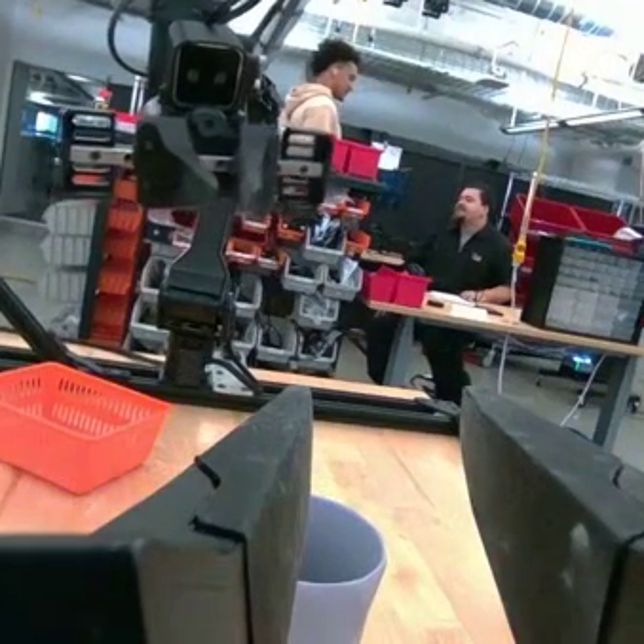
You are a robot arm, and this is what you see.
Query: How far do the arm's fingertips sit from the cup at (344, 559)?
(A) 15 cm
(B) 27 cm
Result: (B)
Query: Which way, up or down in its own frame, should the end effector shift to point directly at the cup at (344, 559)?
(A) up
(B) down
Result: (B)
